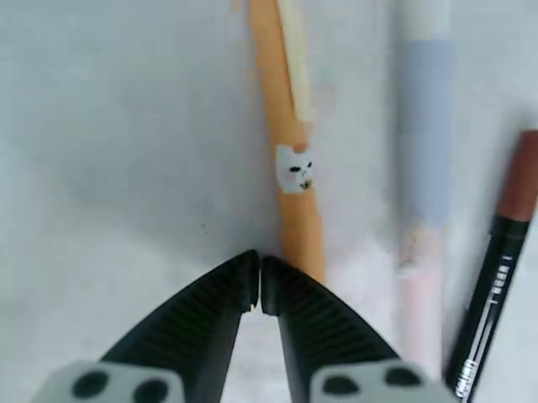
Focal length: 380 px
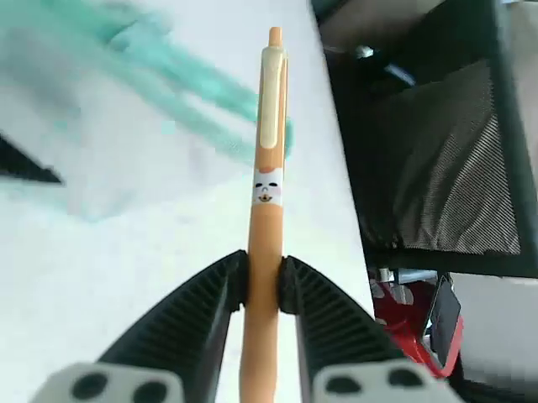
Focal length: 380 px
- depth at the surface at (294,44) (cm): 50.9
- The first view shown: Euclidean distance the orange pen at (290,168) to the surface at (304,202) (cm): 1.2
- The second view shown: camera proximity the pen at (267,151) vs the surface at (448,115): pen at (267,151)
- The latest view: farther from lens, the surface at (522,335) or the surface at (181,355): surface at (522,335)
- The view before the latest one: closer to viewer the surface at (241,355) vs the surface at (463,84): surface at (463,84)
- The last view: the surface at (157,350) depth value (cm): 8.4
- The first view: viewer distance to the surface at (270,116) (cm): 10.9
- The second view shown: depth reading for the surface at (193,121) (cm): 38.6
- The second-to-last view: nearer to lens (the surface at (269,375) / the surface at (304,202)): surface at (304,202)
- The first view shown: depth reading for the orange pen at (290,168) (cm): 11.5
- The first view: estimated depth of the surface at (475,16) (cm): 10.5
